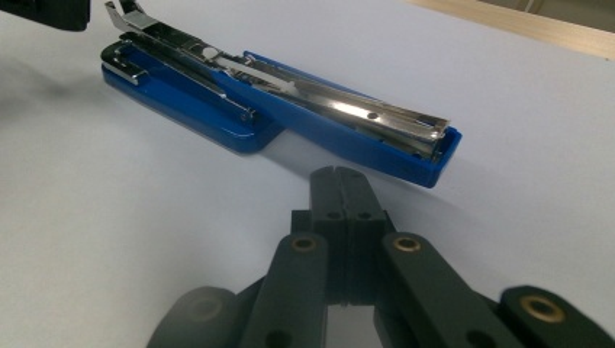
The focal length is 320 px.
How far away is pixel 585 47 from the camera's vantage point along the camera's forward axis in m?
0.260

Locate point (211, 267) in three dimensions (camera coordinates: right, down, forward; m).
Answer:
(-0.037, 0.036, 0.122)

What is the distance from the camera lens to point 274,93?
0.141m

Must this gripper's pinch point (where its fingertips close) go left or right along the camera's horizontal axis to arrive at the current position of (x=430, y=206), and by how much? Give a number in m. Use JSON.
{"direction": "right", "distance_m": 0.045}

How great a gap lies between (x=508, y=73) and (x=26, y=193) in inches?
10.89

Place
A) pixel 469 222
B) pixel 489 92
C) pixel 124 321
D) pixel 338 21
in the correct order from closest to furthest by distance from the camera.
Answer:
pixel 124 321, pixel 469 222, pixel 489 92, pixel 338 21

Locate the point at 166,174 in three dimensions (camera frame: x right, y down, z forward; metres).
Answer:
(-0.068, 0.000, 0.152)

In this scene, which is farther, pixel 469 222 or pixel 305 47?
pixel 305 47

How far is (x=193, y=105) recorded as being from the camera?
0.170m

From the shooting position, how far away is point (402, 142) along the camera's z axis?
113 millimetres

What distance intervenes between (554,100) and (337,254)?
185 millimetres

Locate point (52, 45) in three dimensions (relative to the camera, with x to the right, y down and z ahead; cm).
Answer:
(-19.0, -9.7, 23.4)

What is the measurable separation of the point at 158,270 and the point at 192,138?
0.073m

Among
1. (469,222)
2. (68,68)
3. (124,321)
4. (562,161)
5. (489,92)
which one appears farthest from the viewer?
(68,68)

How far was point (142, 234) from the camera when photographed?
13.1 centimetres

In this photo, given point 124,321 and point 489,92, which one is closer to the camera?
point 124,321

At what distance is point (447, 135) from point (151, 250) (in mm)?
122

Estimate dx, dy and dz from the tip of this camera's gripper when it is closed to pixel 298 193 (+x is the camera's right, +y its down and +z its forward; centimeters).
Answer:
(-1.3, 0.0, 3.1)

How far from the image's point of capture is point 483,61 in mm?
210

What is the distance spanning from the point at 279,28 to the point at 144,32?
0.338 feet

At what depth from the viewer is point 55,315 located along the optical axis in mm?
111

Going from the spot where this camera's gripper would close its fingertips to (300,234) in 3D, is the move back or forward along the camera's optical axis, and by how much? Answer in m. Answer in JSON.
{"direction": "back", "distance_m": 0.039}

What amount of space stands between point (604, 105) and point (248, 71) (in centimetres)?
20.0

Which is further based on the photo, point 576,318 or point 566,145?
point 566,145

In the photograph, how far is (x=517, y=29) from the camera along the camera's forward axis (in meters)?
0.282

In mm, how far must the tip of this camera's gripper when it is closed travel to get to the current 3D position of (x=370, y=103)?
42

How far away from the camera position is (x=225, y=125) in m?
0.159
